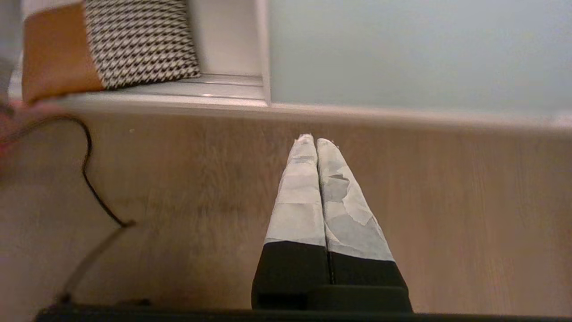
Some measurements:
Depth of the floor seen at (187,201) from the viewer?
32.7 inches

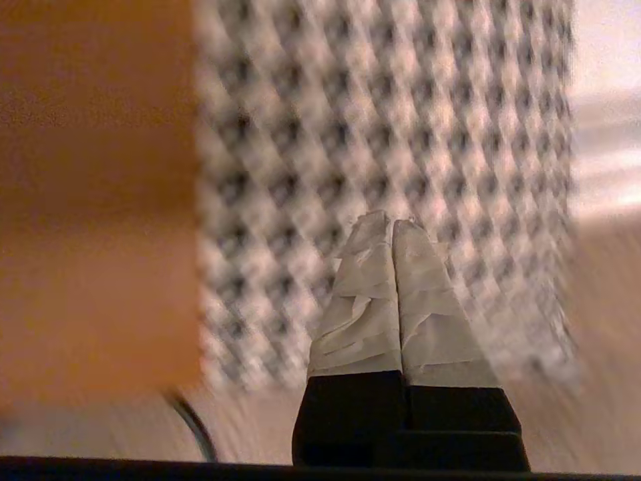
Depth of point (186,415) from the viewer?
14.9 inches

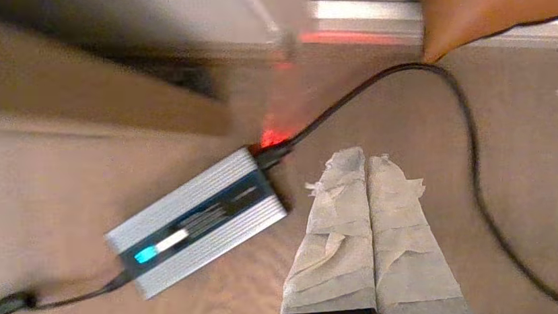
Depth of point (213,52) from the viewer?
22.4 inches

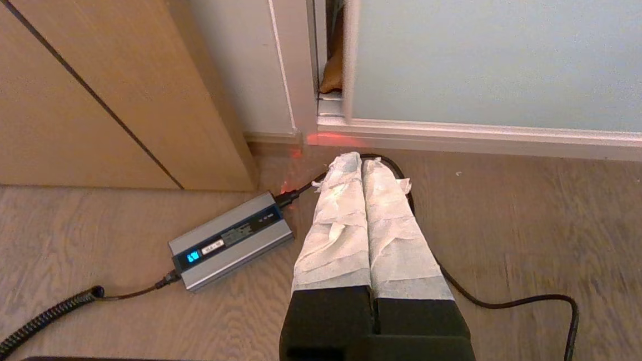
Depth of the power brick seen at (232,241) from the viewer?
27.6 inches

